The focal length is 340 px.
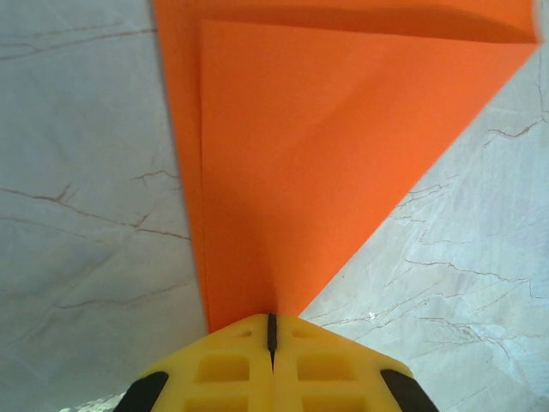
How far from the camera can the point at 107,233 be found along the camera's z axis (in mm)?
66

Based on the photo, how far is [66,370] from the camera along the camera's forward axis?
0.07 meters

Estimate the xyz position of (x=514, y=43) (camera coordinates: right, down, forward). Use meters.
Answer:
(0.076, -0.051, 0.104)

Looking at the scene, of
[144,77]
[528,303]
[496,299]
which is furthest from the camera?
[528,303]

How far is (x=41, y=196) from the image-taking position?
0.06 meters

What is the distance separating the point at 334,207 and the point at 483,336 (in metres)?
0.14

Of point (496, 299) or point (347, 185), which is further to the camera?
point (496, 299)

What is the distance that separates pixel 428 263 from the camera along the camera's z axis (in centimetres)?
12.2

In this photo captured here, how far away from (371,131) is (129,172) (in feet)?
0.20

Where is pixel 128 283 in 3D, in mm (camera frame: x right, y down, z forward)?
(-30, 16, 71)

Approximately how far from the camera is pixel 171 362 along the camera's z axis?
0.07 m

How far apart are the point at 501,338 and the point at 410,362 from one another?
0.08 meters

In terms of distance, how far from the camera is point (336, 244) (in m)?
0.10

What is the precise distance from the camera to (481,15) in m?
0.09

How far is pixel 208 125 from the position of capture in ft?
0.22

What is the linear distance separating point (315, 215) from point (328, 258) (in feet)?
0.05

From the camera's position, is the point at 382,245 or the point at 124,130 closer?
the point at 124,130
